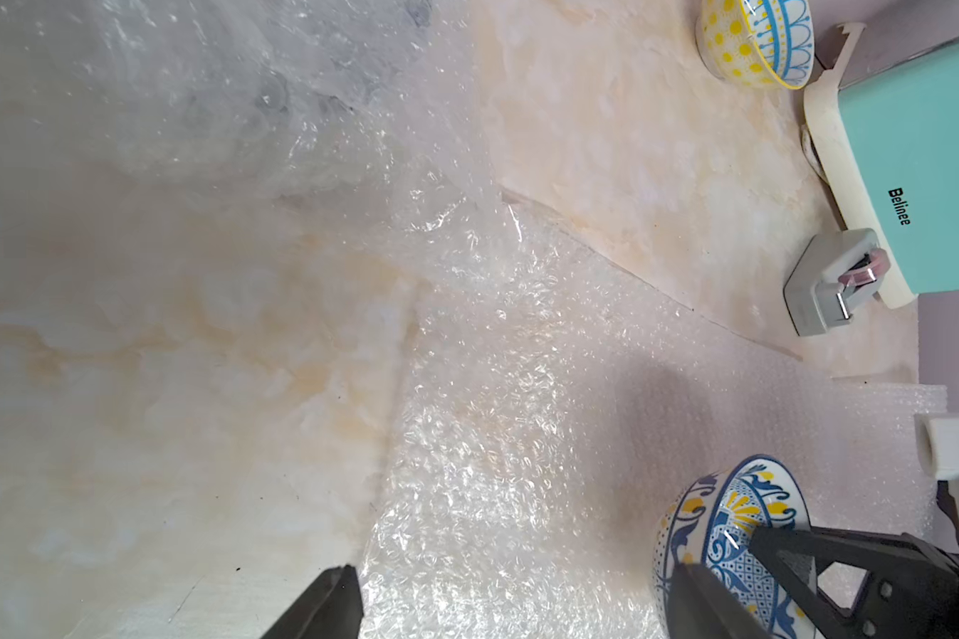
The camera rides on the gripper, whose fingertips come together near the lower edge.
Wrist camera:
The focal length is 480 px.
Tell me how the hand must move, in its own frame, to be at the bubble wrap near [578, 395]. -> Right by 4.2 cm; down by 7.0 cm; forward by 17.3 cm.
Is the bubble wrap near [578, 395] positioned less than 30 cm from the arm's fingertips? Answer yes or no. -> Yes.
